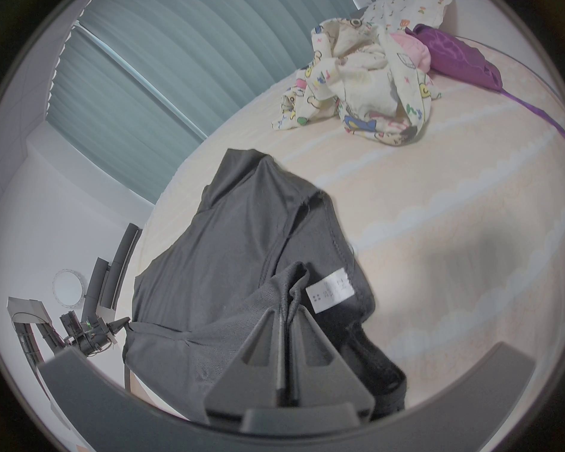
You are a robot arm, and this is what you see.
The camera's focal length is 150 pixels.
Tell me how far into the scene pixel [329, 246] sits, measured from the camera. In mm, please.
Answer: 119
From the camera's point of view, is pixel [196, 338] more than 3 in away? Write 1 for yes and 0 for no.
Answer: 1
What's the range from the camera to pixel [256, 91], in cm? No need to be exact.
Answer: 106
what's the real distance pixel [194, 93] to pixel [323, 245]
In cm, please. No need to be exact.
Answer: 170
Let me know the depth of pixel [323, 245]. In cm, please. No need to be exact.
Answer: 12
